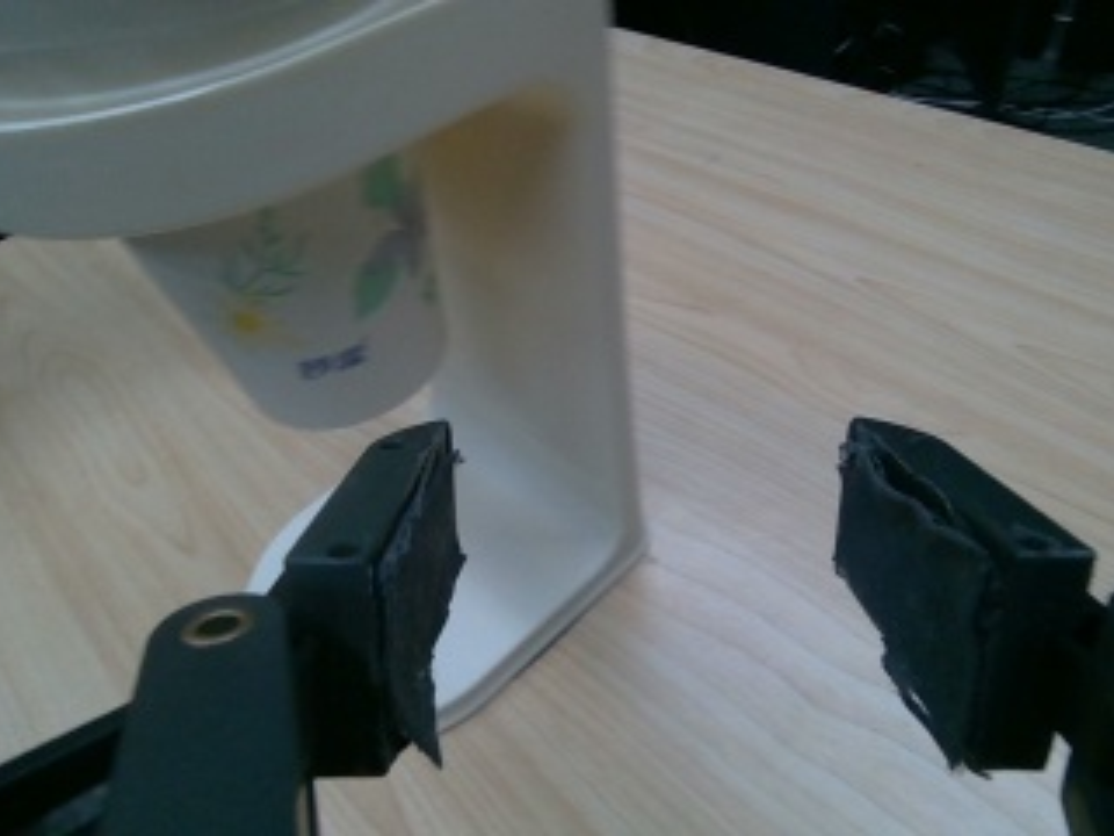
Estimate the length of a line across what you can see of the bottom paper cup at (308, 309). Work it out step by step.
Real span ≈ 5.2 cm
Endpoints: (205, 343), (434, 270)
Apparent span = sqrt((434 - 205)^2 + (343 - 270)^2) = 240 px
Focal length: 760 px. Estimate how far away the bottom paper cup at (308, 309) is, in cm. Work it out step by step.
Distance = focal length * real span / apparent span = 760 * 5.2 / 240 = 16.5 cm
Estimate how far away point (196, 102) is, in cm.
11.1
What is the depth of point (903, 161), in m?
0.421
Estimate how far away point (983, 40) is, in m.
1.605
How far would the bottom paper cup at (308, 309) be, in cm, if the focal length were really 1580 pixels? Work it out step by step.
Distance = focal length * real span / apparent span = 1580 * 5.2 / 240 = 34.2 cm
